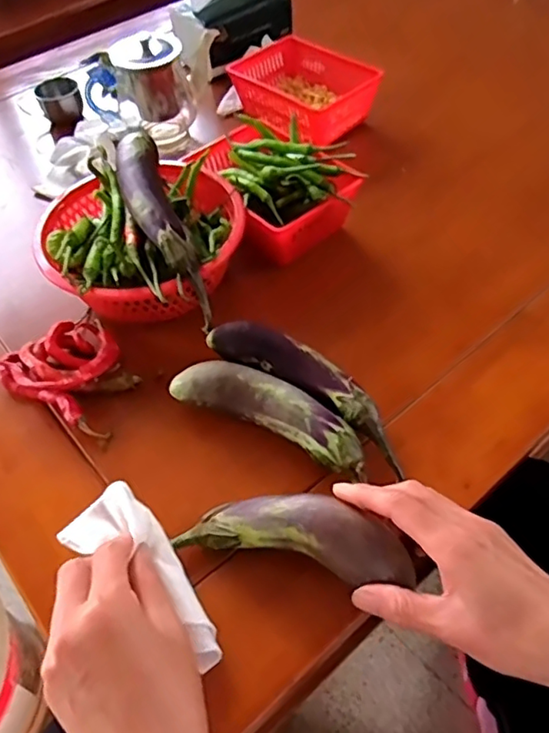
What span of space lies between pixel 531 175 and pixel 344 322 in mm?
292

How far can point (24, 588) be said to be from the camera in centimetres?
38.5

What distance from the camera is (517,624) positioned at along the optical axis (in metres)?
0.297

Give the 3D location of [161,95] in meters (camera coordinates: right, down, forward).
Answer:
(-0.130, -0.311, 0.659)

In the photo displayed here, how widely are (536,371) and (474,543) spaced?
206mm

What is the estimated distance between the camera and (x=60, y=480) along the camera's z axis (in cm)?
42.8

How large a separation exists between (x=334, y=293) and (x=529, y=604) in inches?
12.34

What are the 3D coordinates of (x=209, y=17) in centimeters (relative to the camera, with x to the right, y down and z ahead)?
(-8.5, -45.4, 74.6)

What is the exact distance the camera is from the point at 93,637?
0.283 metres

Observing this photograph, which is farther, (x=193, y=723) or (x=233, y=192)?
(x=233, y=192)

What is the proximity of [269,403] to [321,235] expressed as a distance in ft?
0.636

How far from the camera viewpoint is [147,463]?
0.445 metres

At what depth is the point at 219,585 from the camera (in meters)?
0.365

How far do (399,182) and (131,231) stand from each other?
1.019ft

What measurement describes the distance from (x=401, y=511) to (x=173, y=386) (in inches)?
7.76

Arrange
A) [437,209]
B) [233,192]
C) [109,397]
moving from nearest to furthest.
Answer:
[109,397]
[233,192]
[437,209]

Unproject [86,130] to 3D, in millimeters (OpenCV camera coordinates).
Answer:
(-230, -288, 700)

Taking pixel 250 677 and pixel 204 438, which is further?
pixel 204 438

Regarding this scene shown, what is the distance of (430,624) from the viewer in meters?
0.319

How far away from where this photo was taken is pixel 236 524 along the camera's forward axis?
370mm

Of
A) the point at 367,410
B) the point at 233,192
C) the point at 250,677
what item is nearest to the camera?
the point at 250,677

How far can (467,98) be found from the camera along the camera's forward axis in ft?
2.374

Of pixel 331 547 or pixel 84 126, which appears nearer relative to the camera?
pixel 331 547
